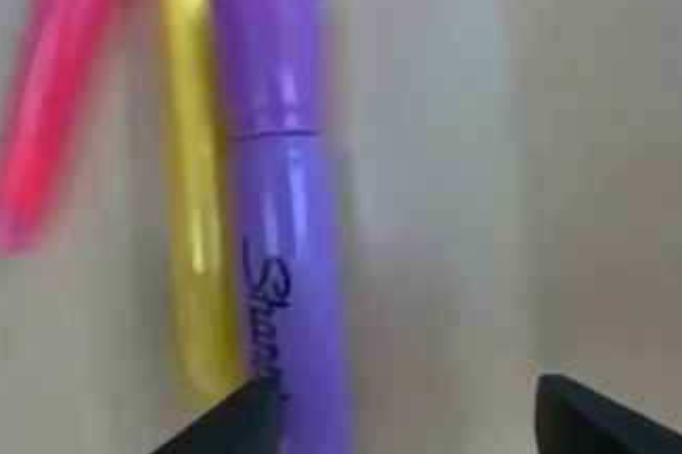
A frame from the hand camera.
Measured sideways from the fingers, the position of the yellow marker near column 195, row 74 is 4cm left.
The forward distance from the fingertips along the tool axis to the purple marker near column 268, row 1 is 2cm.
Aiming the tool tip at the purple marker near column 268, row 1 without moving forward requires 2cm left and 6cm up.
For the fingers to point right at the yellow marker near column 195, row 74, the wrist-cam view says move up.
